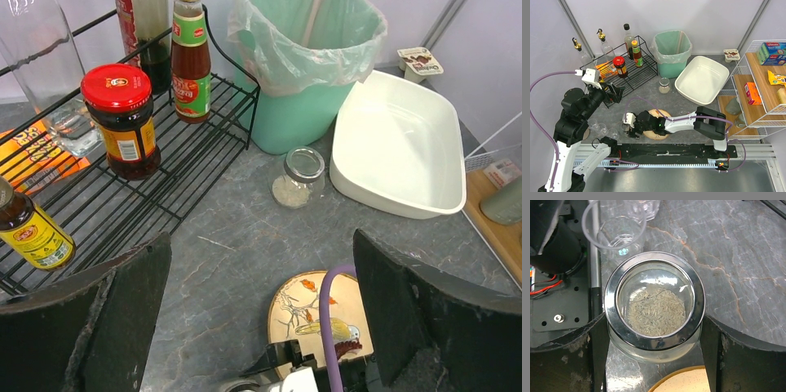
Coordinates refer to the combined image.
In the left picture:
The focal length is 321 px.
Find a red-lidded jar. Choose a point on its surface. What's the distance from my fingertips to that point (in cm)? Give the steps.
Where the fingertips would meet: at (260, 238), depth ≈ 14.9 cm
Red-lidded jar: at (122, 118), depth ≈ 32.1 cm
Ahead = object depth − fingertip depth = 32.1 − 14.9 = 17.2 cm
Right of the fingertips ≈ -14.2 cm
Down from the fingertips ≈ -9.8 cm
Straight-line distance = √(ahead² + right² + down²) = √(17.2² + (-14.2)² + (-9.8)²) = 24.4 cm
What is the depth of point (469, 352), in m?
0.064
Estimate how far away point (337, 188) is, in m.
0.637
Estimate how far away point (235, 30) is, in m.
0.477
